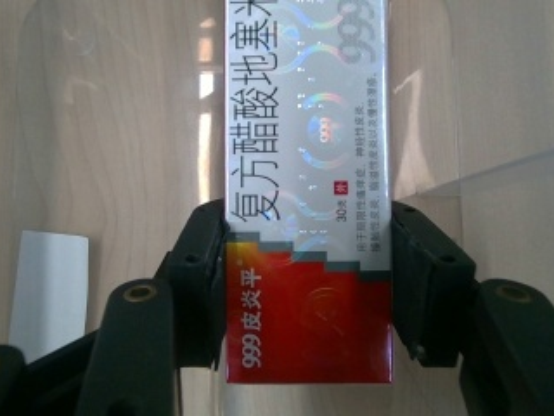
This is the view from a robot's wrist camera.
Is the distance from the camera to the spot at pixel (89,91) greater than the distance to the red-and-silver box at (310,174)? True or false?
true
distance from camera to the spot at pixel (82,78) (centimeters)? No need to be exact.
Estimated at 15 centimeters.
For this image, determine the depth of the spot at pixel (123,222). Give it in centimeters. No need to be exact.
About 15 centimeters.
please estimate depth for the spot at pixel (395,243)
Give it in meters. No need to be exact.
That's 0.09 meters.
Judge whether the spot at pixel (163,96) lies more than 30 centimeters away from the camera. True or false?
false
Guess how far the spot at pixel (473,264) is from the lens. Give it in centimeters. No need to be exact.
I'd estimate 7 centimeters.
